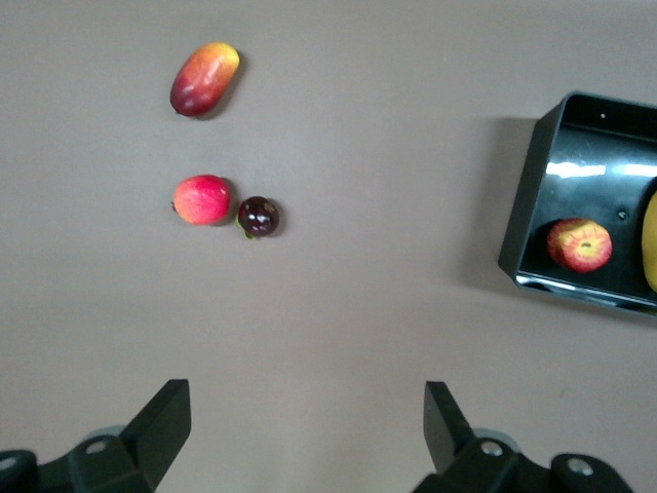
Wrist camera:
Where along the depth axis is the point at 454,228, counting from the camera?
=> Around 595 mm.
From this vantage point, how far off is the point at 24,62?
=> Around 633 mm.
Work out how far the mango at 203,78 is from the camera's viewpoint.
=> Around 553 mm.
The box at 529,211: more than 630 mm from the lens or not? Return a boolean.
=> False
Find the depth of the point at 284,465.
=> Around 670 mm.
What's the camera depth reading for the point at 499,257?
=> Around 593 mm.
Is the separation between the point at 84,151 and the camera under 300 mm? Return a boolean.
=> False
